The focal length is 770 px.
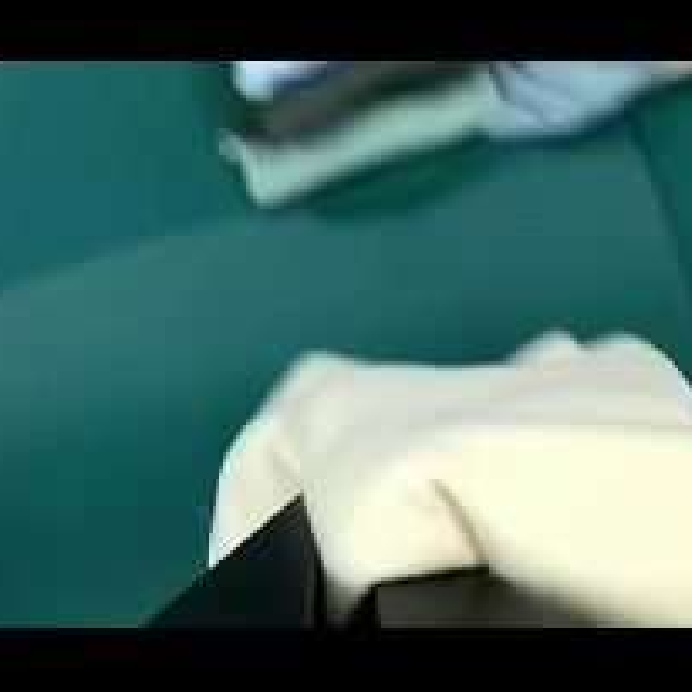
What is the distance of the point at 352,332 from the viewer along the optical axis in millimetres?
553

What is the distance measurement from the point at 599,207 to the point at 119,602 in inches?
16.82

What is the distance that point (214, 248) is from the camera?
0.60 m

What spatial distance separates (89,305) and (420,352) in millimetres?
261

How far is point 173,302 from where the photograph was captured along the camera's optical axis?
0.58 meters

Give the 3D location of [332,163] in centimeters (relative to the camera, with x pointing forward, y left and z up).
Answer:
(60.0, 1.1, 13.9)

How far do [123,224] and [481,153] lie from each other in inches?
11.17

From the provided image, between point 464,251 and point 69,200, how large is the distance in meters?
0.33

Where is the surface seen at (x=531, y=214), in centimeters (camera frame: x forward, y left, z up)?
(56.2, -13.1, 9.3)

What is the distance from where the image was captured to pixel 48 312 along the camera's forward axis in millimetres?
600

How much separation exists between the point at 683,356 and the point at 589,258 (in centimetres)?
9.1

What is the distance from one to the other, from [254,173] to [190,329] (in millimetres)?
129

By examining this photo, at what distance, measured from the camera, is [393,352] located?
1.780ft

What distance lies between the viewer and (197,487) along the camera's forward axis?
530mm

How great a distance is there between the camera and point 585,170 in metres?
0.57

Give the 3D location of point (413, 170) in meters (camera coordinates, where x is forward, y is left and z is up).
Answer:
(0.598, -0.051, 0.133)

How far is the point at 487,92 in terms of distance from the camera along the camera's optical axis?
598 mm

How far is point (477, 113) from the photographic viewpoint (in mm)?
597
